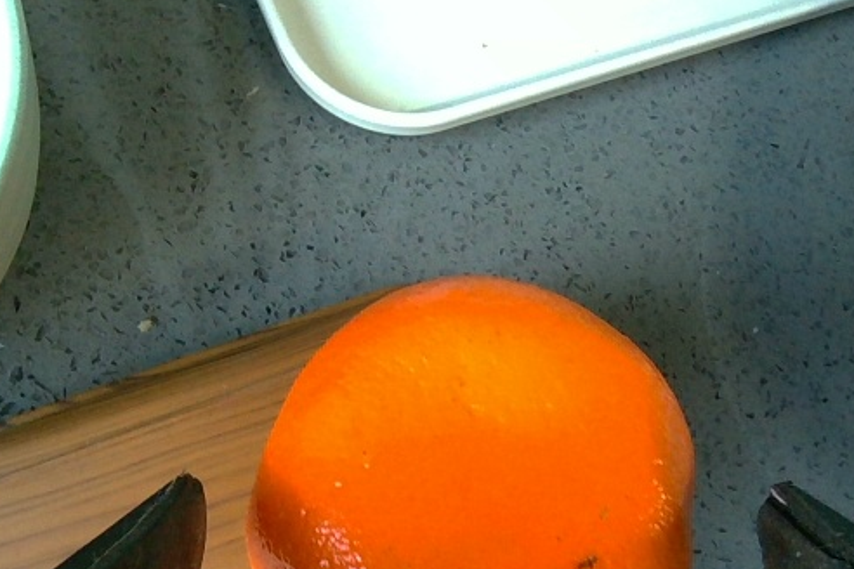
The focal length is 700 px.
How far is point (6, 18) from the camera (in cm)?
11.3
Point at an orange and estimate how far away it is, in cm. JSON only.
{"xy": [471, 528], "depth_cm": 8.9}
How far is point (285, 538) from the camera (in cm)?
9.6
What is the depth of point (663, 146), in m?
0.201
